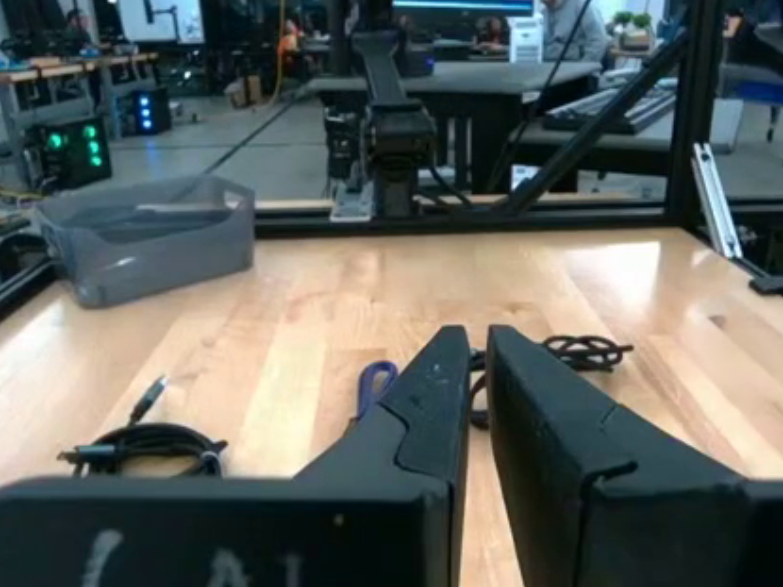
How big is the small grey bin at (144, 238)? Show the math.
Physical size: about 18.6 cm
Edges: (56, 256), (254, 216)
Apparent size = sqrt((254 - 56)^2 + (256 - 216)^2) = 202 px
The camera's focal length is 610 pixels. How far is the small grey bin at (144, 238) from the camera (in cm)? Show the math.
Depth = focal length * physical size / apparent size = 610 * 18.6 / 202 = 56.2 cm
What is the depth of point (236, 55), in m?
5.610
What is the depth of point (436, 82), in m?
1.142
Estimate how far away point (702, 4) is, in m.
0.685
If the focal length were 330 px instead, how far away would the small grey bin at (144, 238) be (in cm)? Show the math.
Depth = focal length * physical size / apparent size = 330 * 18.6 / 202 = 30.4 cm
